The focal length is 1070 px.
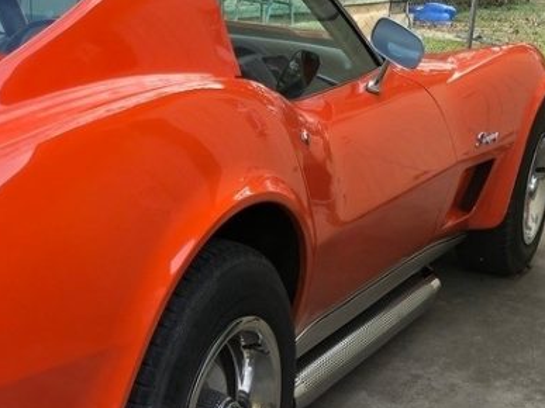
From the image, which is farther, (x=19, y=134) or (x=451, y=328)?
(x=451, y=328)

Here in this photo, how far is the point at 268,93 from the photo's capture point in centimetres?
269

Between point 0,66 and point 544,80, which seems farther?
point 544,80

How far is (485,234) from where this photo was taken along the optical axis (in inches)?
188

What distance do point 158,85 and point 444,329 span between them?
235 cm

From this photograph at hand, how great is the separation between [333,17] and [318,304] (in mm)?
974

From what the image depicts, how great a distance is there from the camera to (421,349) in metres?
4.14

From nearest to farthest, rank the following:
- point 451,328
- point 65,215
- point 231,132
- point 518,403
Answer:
1. point 65,215
2. point 231,132
3. point 518,403
4. point 451,328

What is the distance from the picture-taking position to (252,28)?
10.4 feet

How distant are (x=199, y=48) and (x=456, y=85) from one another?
162 centimetres

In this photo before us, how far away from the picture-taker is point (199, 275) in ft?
7.54

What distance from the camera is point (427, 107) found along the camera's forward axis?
3.69 metres

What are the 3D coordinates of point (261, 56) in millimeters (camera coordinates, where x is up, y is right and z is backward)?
(410, -34, -3049)

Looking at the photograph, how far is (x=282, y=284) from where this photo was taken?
2.68 metres

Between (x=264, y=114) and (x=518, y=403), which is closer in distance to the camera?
(x=264, y=114)

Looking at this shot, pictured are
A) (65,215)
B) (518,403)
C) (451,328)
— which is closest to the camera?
(65,215)

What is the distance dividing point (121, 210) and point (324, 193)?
3.04 ft

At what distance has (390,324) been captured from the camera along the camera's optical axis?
357cm

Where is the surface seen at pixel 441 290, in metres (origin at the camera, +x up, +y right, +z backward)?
(-0.39, 0.75, -4.86)

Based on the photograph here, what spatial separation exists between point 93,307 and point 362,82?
1.62 metres

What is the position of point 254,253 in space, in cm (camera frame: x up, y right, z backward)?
(-12, -4, -250)

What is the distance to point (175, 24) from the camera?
101 inches

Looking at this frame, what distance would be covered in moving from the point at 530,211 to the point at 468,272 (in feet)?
1.28
